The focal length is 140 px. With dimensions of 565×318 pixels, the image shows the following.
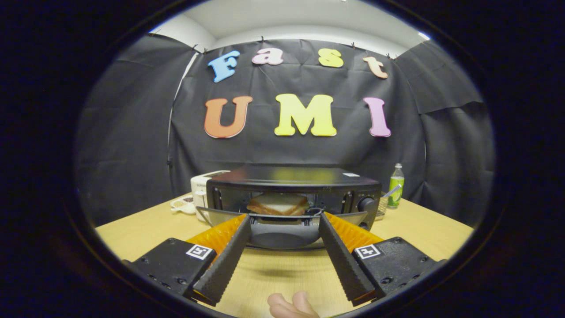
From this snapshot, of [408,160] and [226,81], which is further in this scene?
[226,81]

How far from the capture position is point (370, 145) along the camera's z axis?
71.9 centimetres

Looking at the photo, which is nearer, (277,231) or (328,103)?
(277,231)

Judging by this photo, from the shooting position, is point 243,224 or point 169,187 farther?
point 169,187

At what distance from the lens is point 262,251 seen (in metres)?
0.25

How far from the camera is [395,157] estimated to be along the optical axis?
705mm

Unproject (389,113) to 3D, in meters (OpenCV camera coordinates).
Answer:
(0.681, -0.382, 0.709)

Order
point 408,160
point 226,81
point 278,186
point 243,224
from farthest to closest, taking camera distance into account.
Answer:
point 226,81
point 408,160
point 278,186
point 243,224

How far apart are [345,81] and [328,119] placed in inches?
15.41

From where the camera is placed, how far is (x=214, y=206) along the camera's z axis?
23.0 centimetres

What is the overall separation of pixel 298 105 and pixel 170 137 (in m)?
0.90

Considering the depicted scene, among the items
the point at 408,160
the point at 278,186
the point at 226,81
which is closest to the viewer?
the point at 278,186

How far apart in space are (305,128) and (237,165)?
1.423 feet

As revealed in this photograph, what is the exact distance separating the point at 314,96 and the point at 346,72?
38.7 centimetres

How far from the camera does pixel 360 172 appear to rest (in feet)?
2.38

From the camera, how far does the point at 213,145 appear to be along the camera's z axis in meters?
0.76

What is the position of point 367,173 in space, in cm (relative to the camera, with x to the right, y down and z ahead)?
(45.6, 5.6, 72.4)

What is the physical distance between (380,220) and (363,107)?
0.73 metres

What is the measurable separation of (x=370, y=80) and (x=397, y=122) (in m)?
0.41

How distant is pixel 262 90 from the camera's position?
2.609 ft

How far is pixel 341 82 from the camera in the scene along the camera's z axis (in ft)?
2.55

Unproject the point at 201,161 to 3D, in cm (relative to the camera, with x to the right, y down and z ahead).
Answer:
(-49.8, -1.9, 75.2)

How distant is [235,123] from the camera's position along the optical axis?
773 mm
